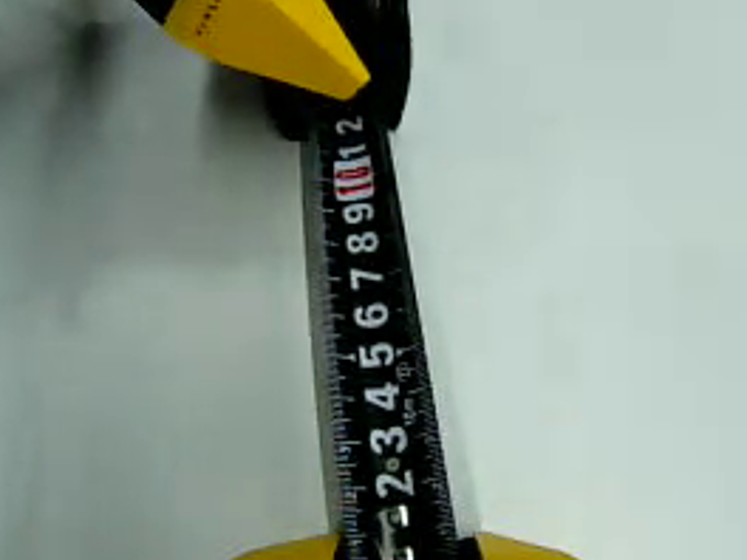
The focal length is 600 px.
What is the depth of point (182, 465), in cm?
13.3
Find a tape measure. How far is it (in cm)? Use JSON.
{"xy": [397, 533], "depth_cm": 10.6}
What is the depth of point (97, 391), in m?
0.14
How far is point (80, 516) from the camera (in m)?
0.13
